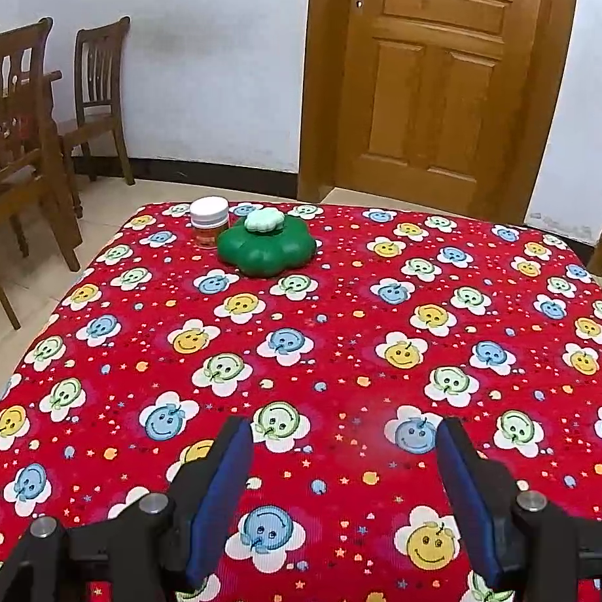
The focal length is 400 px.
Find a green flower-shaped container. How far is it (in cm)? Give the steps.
Location: (260, 255)
Endpoints: (217, 250), (315, 243)
Size in the image = sqrt((315 - 217)^2 + (250 - 243)^2) = 98 px
Real size ≈ 9.4 cm
Distance = focal length * real size / size in the image = 400 * 9.4 / 98 = 38.4 cm
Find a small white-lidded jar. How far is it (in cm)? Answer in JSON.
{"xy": [209, 214], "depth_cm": 36.7}
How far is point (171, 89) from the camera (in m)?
1.527
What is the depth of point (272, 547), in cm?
18.1
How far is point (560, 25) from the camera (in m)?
0.977
